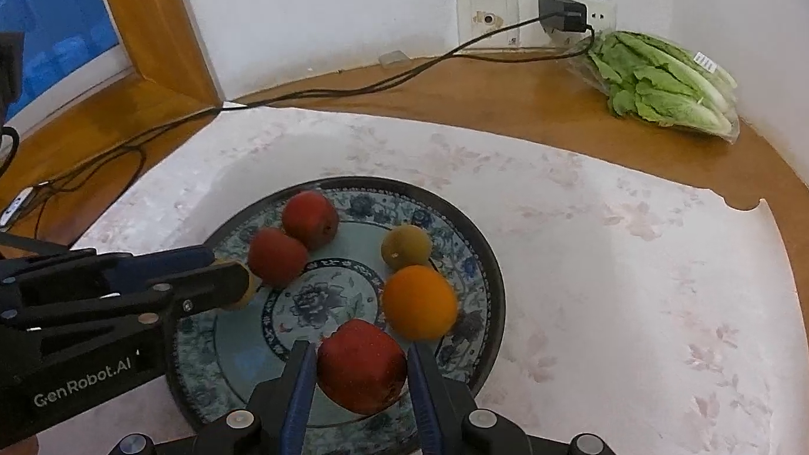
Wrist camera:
Is the red apple at x=361, y=365 small enough across to fit a 0.019 meters opening? True or false?
Answer:
False.
For my depth test, please say which of the bagged lettuce at x=648, y=76 and the blue patterned plate at x=227, y=352 is the farther object.
Answer:
The bagged lettuce.
How far is the blue patterned plate at x=227, y=352 located from the bagged lettuce at x=648, y=76 (metres)?
Answer:
Approx. 0.450 meters.
